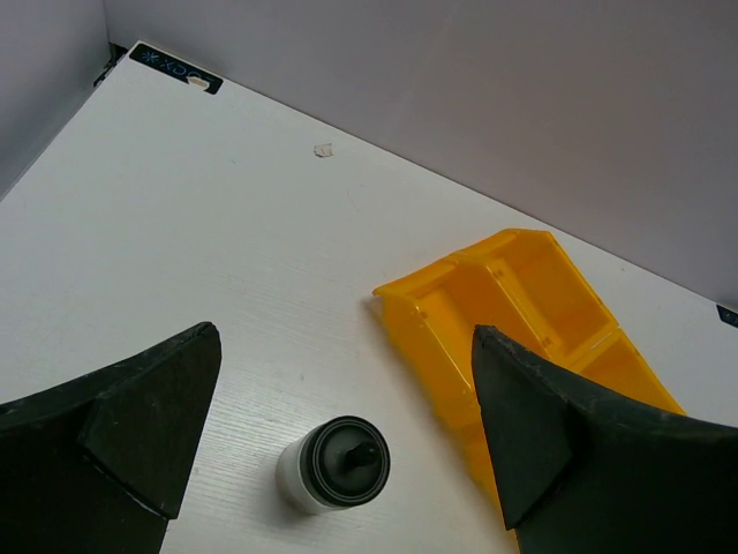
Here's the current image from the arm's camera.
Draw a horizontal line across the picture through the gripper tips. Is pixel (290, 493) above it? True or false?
false
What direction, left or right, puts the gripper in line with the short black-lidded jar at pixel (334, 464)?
left
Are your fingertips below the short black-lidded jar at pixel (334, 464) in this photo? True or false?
false
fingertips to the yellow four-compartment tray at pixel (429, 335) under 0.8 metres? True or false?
true
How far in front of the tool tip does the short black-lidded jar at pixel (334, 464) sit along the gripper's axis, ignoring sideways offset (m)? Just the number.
0.018
